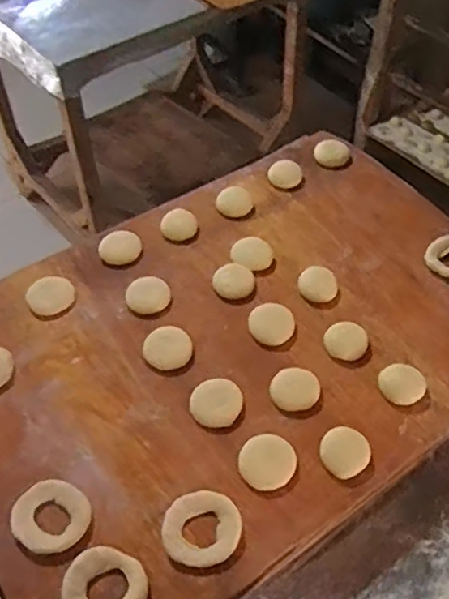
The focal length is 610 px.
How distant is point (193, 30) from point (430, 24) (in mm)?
738

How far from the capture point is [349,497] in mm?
533

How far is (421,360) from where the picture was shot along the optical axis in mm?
617

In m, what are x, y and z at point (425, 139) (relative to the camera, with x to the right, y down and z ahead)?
(0.678, -0.541, 2.045)

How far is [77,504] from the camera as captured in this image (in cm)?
53.4

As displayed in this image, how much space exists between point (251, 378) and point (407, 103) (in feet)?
5.979

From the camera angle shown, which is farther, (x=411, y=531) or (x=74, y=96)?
(x=74, y=96)

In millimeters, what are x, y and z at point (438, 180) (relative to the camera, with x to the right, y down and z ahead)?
(693, -384, 1953)

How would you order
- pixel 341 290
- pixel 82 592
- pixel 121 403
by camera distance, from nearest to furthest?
1. pixel 82 592
2. pixel 121 403
3. pixel 341 290

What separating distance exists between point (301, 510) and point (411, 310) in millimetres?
254

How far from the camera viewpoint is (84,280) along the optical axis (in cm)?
70.3

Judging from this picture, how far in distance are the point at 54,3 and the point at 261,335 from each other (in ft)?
5.111

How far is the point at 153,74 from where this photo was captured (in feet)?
8.053

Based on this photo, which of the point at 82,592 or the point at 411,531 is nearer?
the point at 82,592

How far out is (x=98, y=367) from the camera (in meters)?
0.626

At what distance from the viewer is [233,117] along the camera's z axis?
2.295 m

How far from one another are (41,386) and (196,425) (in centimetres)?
16.1

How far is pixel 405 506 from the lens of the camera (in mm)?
580

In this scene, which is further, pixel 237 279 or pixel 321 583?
pixel 237 279

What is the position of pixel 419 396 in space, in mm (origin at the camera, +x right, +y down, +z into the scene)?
(190, 95, 586)

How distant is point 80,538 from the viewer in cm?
51.3

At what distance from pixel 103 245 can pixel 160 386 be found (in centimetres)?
20.5

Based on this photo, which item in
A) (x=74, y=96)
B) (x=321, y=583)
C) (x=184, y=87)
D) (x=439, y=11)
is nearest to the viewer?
(x=321, y=583)
